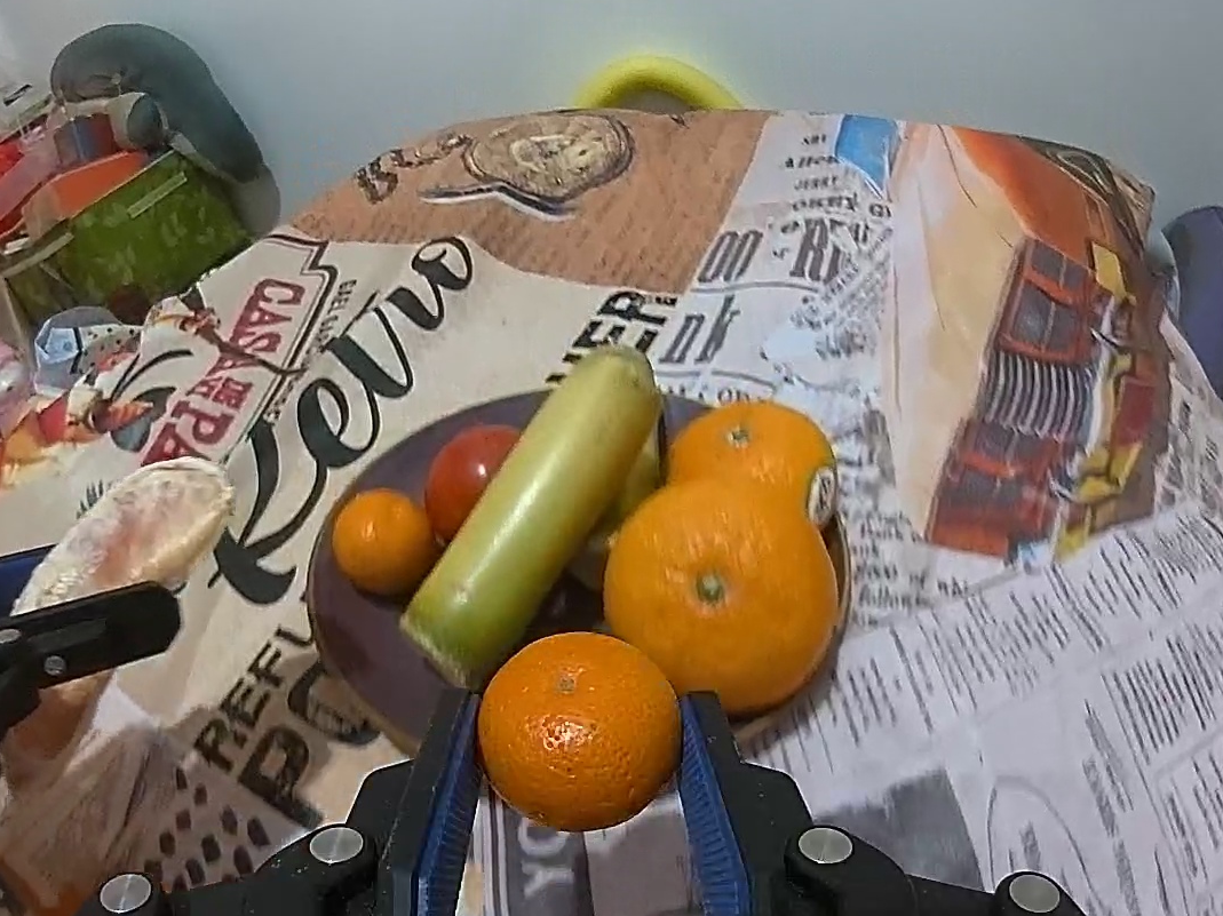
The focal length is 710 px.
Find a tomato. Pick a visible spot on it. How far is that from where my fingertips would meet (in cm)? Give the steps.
Where the fingertips would meet: pixel (578, 736), depth ≈ 12.9 cm
Tomato: pixel (475, 452), depth ≈ 24.6 cm
Forward = object depth − fingertip depth = 24.6 − 12.9 = 11.7 cm
Right of the fingertips ≈ -3.5 cm
Down from the fingertips ≈ -6.8 cm
Straight-line distance = √(forward² + right² + down²) = √(11.7² + (-3.5)² + (-6.8)²) = 14.0 cm
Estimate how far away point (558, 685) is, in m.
0.11
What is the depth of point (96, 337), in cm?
60.9
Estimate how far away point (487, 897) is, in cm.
18.4
